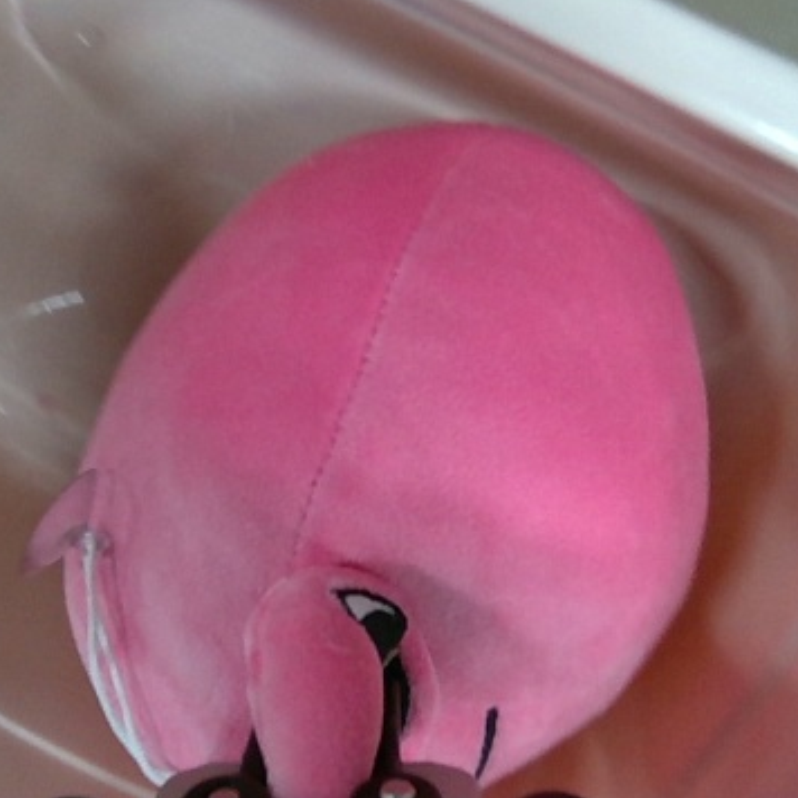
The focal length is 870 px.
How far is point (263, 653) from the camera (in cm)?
12.7
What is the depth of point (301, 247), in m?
0.183
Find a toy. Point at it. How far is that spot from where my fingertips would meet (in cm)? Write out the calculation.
Where the fingertips would meet: at (331, 725), depth ≈ 16.4 cm
Toy: at (400, 433), depth ≈ 16.3 cm
Forward = object depth - fingertip depth = 16.3 - 16.4 = -0.1 cm
Right of the fingertips ≈ 1.3 cm
Down from the fingertips ≈ -5.5 cm
Straight-line distance = √(forward² + right² + down²) = √((-0.1)² + 1.3² + (-5.5)²) = 5.7 cm
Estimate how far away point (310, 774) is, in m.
0.113
